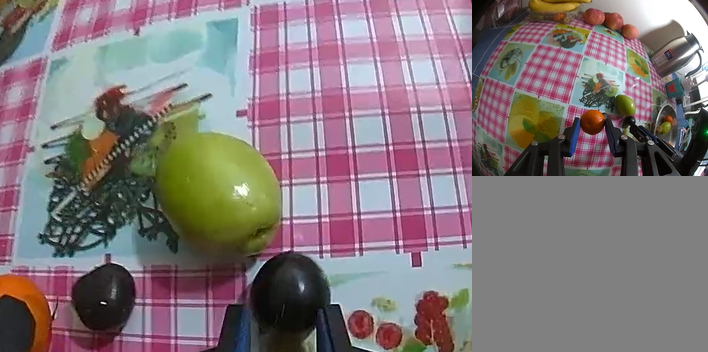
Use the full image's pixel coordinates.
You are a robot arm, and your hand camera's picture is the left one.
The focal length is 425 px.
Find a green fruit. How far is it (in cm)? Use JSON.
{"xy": [219, 194], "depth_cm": 13.1}
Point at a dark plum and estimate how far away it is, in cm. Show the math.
Location: (289, 290)
Edges: (290, 252), (290, 333)
Apparent size = 333 - 252 = 81 px
True size: about 2.6 cm
Distance = focal length * true size / apparent size = 425 * 2.6 / 81 = 13.6 cm
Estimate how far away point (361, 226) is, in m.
0.153
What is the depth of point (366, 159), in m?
0.160
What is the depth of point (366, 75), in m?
0.170
